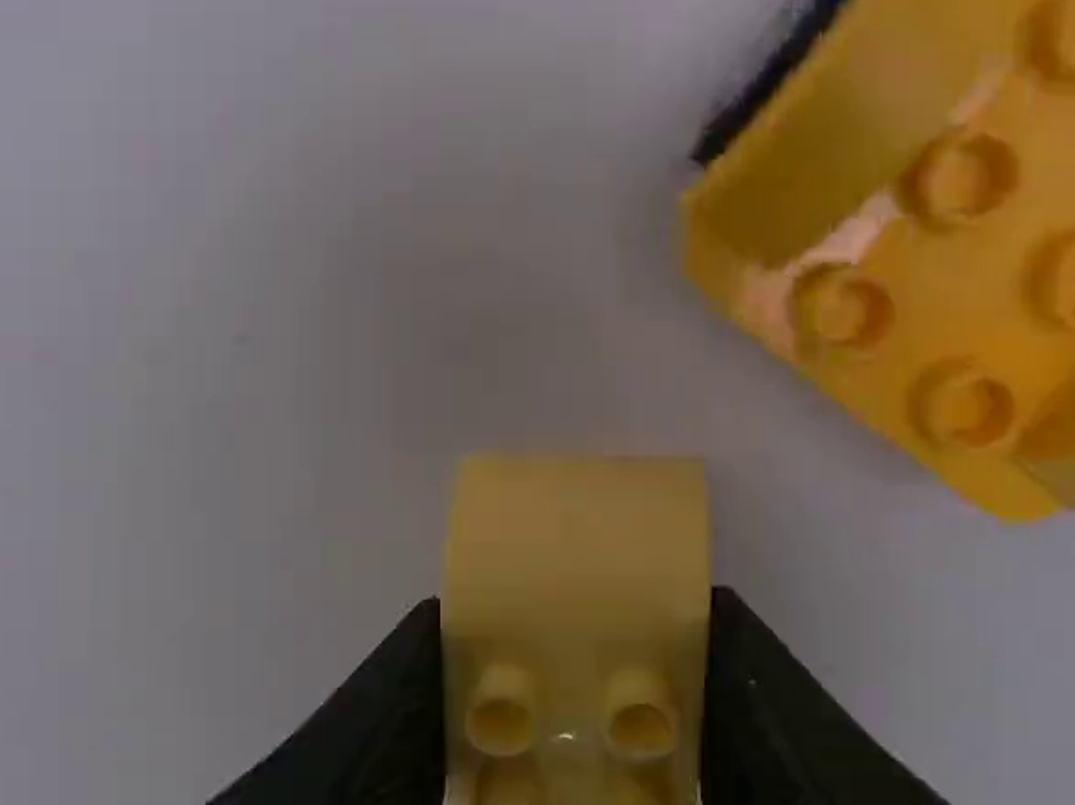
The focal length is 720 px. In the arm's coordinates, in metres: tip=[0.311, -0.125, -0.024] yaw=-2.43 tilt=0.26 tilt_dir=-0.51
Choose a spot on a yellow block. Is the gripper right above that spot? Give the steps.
Yellow block: pixel (576, 558)
Where the gripper would land: (577, 631)
Offset right in the picture ~ 0.001 m
Offset up in the picture ~ 0.016 m
Picture right, in the arm's axes = (cos(yaw), sin(yaw)) = (cos(-2.43), sin(-2.43)) = (-0.757, -0.653)
Picture up, in the arm's axes = (-sin(yaw), cos(yaw)) = (0.653, -0.757)
Move = offset right * picture right + offset up * picture up = 0.001 * (-0.757, -0.653) + 0.016 * (0.653, -0.757) = (0.010, -0.013) m
New position = tip + move = (0.311, -0.125) + (0.010, -0.013) = (0.321, -0.138) m
Length of the move = sqrt(0.010**2 + (-0.013)**2) = 0.016 m
Lined up (within 0.02 m)? 0.016 < 0.02, so yes
